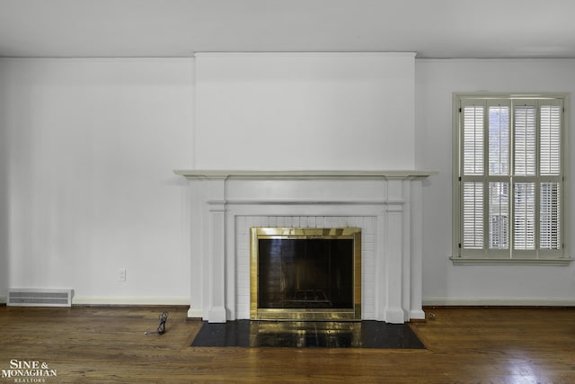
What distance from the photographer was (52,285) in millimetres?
3850

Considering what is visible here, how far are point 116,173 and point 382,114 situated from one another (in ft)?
8.69

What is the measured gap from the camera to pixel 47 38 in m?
3.32

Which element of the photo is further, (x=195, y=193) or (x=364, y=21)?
(x=195, y=193)

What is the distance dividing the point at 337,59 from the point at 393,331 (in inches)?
97.4

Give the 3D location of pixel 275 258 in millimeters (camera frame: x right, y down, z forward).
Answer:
(-113, 617, 3555)

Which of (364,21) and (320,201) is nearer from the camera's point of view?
(364,21)

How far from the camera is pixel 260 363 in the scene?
8.81 ft

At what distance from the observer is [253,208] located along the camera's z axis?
138 inches

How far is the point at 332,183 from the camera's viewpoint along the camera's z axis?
349 centimetres

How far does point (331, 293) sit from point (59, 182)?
290 centimetres

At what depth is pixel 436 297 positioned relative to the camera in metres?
3.86

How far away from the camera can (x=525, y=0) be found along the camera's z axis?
101 inches

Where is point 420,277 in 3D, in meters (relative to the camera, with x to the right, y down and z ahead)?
(1.21, 0.78, 3.49)

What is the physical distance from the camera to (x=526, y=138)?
12.5 ft

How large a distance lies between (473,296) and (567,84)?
2.30 m

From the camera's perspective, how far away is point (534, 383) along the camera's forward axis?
244 cm

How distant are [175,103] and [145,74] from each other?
0.41m

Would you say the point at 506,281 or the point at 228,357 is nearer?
the point at 228,357

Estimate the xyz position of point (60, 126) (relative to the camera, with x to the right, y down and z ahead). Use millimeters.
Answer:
(-2257, -652, 3812)

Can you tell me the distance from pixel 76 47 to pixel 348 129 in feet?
8.60
